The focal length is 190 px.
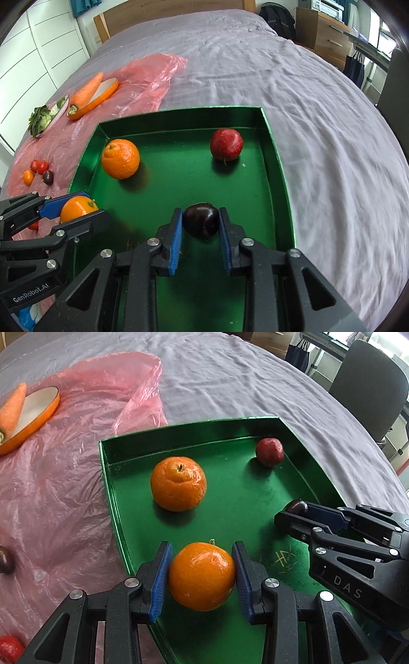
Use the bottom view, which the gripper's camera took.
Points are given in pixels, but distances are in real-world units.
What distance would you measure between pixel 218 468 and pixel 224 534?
0.236ft

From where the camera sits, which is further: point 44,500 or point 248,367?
point 248,367

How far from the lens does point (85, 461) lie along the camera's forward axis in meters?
0.163

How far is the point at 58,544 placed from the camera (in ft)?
0.393

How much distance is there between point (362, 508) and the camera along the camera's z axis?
0.437 feet

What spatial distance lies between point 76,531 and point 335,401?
0.638 meters

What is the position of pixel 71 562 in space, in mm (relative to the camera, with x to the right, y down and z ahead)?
(-104, 51, 117)

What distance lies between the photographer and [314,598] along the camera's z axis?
0.220 feet

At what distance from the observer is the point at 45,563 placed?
109 mm

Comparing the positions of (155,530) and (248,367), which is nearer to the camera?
(155,530)

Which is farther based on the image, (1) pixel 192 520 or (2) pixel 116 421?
(2) pixel 116 421

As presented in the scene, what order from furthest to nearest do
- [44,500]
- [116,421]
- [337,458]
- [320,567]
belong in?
[337,458] > [116,421] > [44,500] > [320,567]

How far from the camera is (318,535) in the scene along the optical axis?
111mm

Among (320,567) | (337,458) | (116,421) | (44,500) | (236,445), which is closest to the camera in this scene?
(320,567)

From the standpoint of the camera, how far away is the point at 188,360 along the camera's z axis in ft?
1.152

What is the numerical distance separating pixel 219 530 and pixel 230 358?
478mm

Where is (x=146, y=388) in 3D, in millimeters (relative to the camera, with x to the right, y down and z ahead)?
(-76, -147, 217)

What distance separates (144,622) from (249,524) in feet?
0.420

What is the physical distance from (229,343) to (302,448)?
1.929 feet

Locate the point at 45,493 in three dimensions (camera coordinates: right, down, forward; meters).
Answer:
(-0.154, -0.004, 0.137)

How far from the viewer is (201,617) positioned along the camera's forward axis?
0.399 ft

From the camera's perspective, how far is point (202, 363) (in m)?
0.356

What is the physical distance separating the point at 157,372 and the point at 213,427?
0.134m
